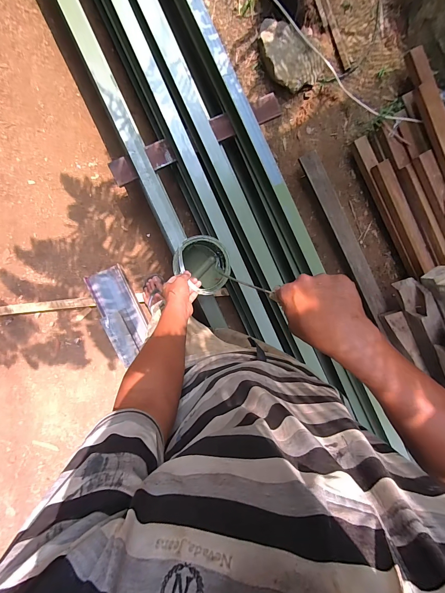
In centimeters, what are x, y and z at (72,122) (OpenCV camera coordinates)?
(-67.7, -78.4, 126.2)

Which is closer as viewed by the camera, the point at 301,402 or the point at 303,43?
the point at 301,402

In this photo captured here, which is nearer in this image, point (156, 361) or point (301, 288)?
point (301, 288)

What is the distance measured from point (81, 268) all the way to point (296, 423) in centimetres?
124.7

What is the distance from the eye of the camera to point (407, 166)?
1295 millimetres

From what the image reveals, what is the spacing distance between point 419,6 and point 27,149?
1.941m

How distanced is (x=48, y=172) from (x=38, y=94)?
344mm

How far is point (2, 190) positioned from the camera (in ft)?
3.984

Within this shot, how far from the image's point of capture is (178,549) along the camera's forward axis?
16.2 centimetres

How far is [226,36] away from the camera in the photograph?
1.342 m

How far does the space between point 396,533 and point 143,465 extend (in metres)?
0.198

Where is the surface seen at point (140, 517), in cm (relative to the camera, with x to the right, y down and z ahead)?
(-5.5, 14.7, 18.7)

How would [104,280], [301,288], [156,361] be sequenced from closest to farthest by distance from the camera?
[301,288]
[156,361]
[104,280]

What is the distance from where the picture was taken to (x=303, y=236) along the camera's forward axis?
1.055 metres

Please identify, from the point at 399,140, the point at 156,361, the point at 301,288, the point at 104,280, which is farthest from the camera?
the point at 399,140

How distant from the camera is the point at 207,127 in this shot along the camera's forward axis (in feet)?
3.255

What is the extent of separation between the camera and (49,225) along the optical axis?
124.9cm

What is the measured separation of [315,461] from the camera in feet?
0.751

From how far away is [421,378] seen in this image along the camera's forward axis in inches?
11.89

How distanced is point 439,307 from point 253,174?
964mm

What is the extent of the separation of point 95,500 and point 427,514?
0.785 ft

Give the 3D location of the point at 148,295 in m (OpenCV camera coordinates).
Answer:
(-0.322, -0.003, 1.217)

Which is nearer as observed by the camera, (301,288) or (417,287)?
(301,288)
